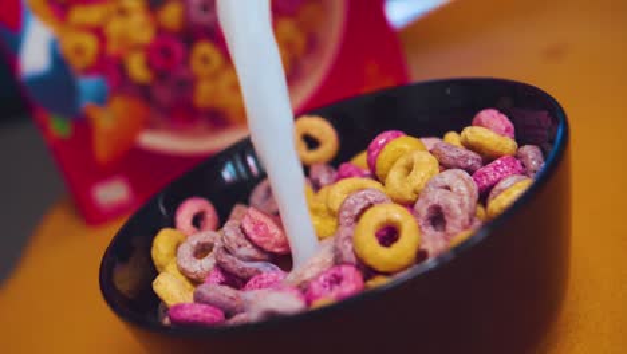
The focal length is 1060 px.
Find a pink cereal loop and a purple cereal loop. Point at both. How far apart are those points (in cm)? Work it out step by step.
Pink cereal loop: at (335, 283), depth ~ 25.4 cm
Purple cereal loop: at (194, 314), depth ~ 25.8 cm
Offset across the image ~ 3.5 cm
Depth offset = 25.8 - 25.4 = 0.4 cm
Total distance = sqrt(offset across the image**2 + depth offset**2) = sqrt(3.5**2 + 0.4**2) = 3.5 cm
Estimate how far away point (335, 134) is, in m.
0.345
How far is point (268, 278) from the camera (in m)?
0.280
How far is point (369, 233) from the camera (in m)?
0.258
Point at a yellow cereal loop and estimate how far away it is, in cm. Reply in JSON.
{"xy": [397, 248], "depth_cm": 25.3}
